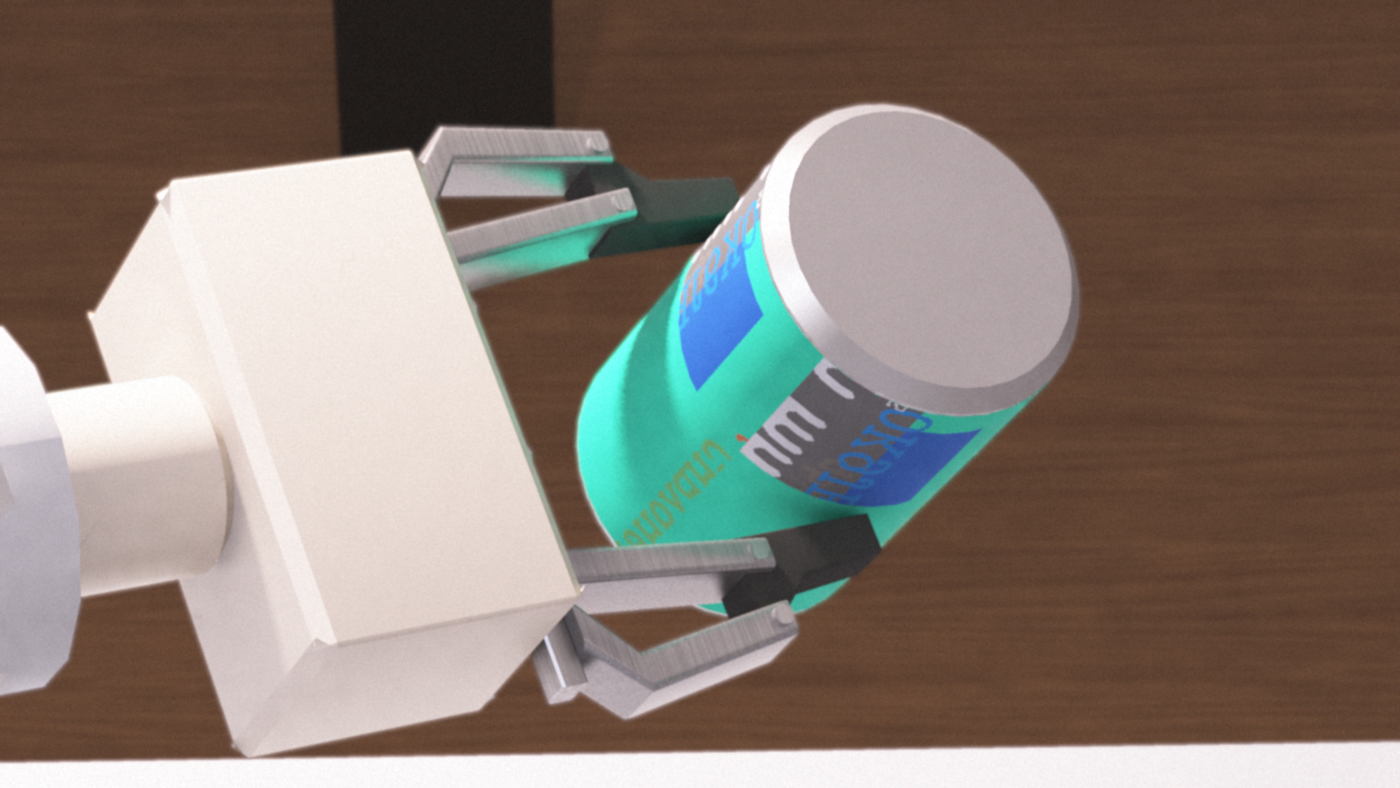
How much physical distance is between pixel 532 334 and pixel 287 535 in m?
1.737

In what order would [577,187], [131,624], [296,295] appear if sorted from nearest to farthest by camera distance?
[296,295] < [577,187] < [131,624]

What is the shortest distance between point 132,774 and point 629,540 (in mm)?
218

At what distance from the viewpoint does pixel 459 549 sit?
78.8cm

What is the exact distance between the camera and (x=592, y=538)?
233.3 centimetres

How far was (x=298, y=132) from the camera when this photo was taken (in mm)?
2715

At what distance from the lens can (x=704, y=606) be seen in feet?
2.950

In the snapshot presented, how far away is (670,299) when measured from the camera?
2.861 ft

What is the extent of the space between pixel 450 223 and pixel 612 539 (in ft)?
5.686

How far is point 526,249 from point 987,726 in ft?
4.486

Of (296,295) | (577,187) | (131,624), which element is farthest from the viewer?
(131,624)

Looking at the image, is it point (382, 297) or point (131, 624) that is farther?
point (131, 624)

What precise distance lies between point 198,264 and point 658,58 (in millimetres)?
2019

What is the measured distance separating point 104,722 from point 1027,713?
0.504 m

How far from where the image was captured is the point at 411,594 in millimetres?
779

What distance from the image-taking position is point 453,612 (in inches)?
30.73

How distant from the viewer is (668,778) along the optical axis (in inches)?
41.44

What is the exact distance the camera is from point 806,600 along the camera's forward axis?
904mm

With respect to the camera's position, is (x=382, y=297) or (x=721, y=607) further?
(x=721, y=607)

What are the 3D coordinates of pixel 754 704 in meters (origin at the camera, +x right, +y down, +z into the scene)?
(0.030, 0.170, 2.206)

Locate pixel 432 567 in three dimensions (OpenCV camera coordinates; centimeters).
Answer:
(-5.2, 3.4, 78.3)

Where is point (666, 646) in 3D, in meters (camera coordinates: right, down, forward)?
(-0.007, 0.052, 0.820)

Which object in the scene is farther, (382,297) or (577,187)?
(577,187)
